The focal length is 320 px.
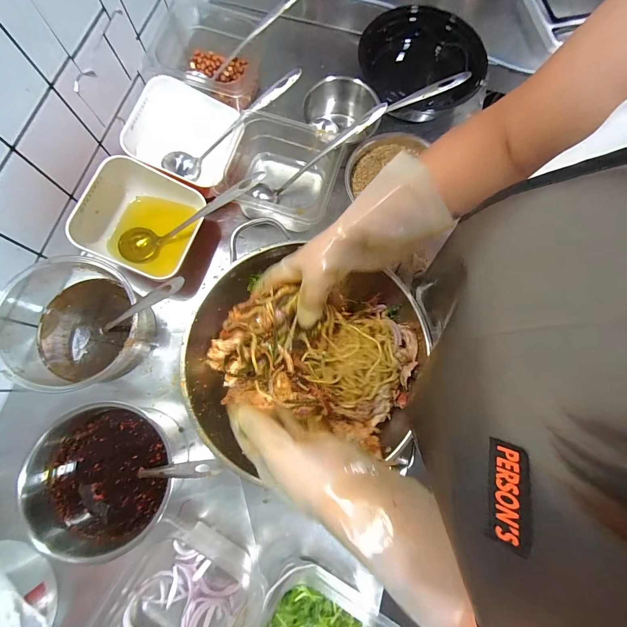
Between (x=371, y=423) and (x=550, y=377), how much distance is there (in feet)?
0.902

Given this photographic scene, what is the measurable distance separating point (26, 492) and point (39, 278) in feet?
0.889

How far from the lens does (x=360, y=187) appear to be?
1.643 ft

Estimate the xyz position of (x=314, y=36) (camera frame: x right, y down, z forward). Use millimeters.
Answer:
(1, -589, 675)

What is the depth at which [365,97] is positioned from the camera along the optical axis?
0.544 m

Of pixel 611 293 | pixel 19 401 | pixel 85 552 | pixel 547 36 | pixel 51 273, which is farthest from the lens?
pixel 547 36

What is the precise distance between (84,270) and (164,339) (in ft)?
0.495

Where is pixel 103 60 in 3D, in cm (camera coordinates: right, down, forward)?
(-32.3, -38.9, 48.9)

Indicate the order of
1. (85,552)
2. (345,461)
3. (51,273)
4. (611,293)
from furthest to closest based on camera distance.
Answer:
(51,273)
(85,552)
(345,461)
(611,293)

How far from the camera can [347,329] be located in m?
0.418

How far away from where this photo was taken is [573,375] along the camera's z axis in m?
0.181

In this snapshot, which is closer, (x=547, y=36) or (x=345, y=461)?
(x=345, y=461)

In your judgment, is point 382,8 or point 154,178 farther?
point 382,8

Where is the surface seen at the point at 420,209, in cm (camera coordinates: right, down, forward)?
(11.8, -11.5, 35.1)

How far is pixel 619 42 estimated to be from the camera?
7.58 inches

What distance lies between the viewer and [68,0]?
1.387 ft

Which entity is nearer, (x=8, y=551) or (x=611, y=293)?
(x=611, y=293)

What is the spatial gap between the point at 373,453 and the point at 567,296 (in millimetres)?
294

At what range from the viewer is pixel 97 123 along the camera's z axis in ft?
1.647

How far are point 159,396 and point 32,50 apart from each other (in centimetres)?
47.4

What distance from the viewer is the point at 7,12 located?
349mm

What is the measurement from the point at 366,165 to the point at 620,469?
18.59 inches

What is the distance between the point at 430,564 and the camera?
25.7cm
